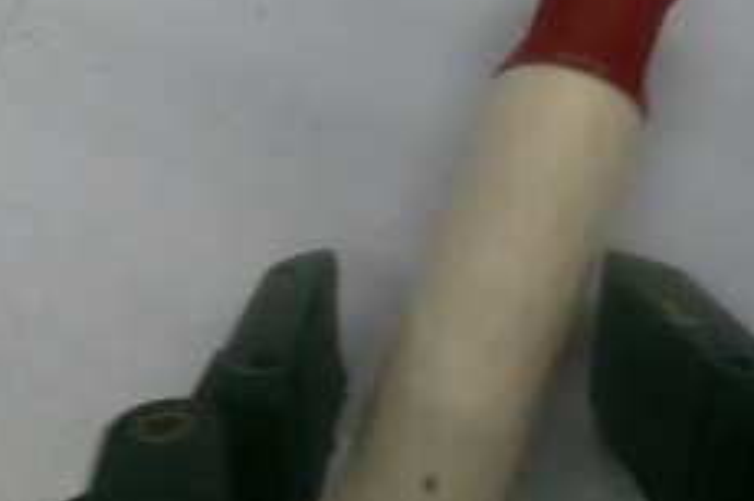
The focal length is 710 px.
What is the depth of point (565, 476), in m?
0.108
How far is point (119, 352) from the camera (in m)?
0.113
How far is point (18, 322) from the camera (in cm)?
11.4
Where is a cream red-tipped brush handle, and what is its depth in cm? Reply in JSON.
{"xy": [506, 302], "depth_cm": 8.9}
